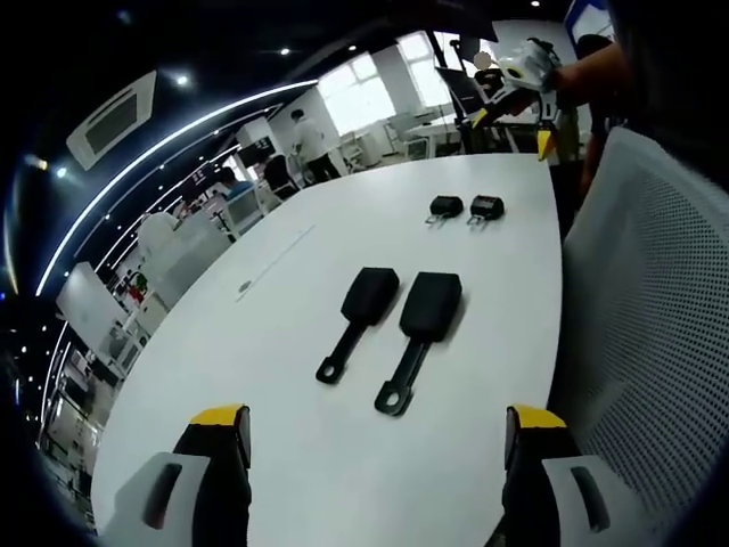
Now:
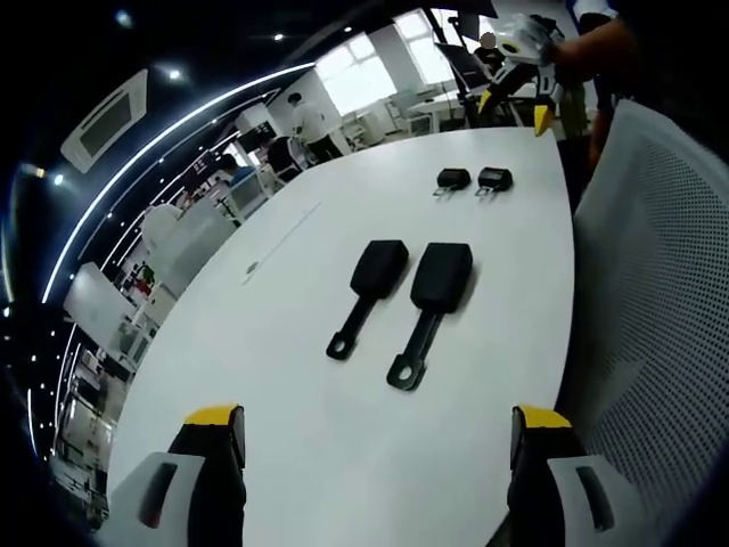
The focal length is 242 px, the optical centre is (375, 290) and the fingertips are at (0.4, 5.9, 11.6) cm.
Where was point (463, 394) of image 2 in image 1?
[448, 421]
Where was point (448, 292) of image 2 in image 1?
[436, 322]
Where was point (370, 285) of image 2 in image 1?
[361, 311]
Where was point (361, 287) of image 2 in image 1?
[352, 313]
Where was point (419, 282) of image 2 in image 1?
[408, 310]
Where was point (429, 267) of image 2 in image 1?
[419, 296]
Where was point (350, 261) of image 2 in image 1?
[342, 287]
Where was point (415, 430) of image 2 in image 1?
[401, 454]
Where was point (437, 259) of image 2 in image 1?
[427, 288]
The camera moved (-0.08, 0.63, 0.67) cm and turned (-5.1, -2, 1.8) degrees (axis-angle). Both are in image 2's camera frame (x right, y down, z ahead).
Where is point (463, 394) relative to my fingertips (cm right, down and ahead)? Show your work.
Same point in image 1: (448, 421)
Lens distortion: too large to triangulate
Estimated depth ≈ 16.9 cm
Right of the camera ≈ 6.9 cm
Down from the camera ≈ 8.3 cm
From the fingertips = (right, down, depth) - fingertips = (6.9, 8.3, 16.9) - (0.4, 5.9, 11.6) = (6.5, 2.4, 5.3) cm
Between the fingers? no
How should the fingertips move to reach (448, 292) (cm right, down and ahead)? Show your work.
Same point in image 1: (436, 322)
Lens distortion: small
Corrected for the turn = (436, 322) rotated by (5.1, 2, -1.8) degrees = (445, 298)
Shift in y = 298 - 292 = 6 px, too small to triangulate
Estimated depth ≈ 21.3 cm
Right of the camera ≈ 6.6 cm
Down from the camera ≈ 0.3 cm
From the fingertips = (right, down, depth) - fingertips = (6.6, 0.3, 21.3) - (0.4, 5.9, 11.6) = (6.2, -5.6, 9.7) cm
Between the fingers? no
